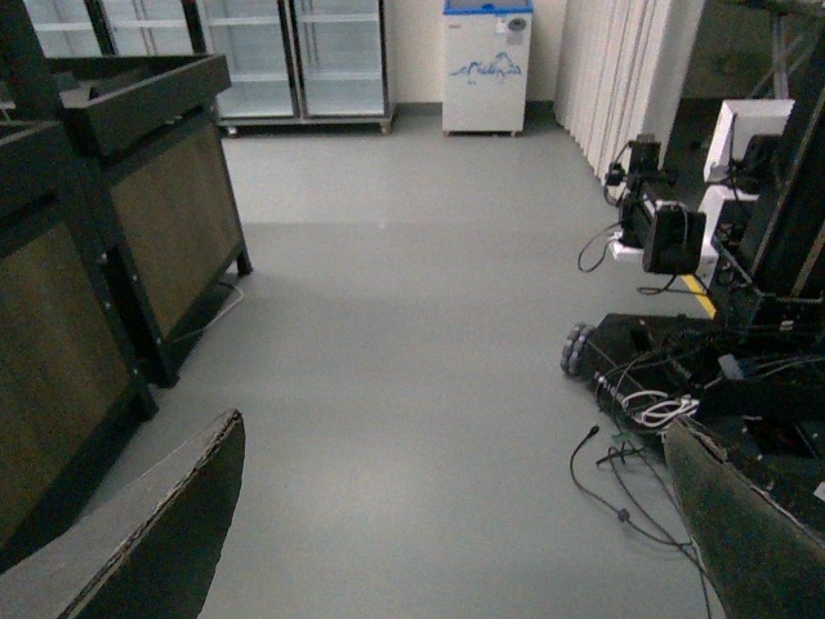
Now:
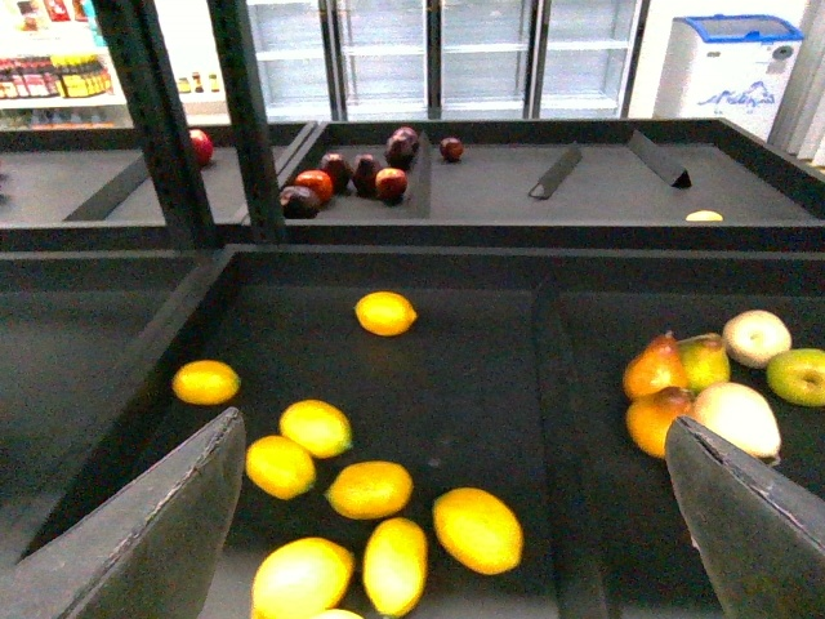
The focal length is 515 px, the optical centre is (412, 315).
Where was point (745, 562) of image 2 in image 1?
on the gripper
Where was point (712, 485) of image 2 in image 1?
on the gripper
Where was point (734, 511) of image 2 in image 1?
on the gripper
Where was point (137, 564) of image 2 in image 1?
on the gripper
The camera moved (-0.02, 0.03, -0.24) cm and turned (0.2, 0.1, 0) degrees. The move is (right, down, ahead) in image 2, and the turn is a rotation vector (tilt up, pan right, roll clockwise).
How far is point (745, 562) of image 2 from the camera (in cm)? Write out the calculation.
Same point in image 1: it moves with the camera, so can't triangulate
Depth by eye ≈ 7.9 cm
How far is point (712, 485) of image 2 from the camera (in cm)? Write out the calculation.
Same point in image 1: it moves with the camera, so can't triangulate
Depth by eye ≈ 8.5 cm
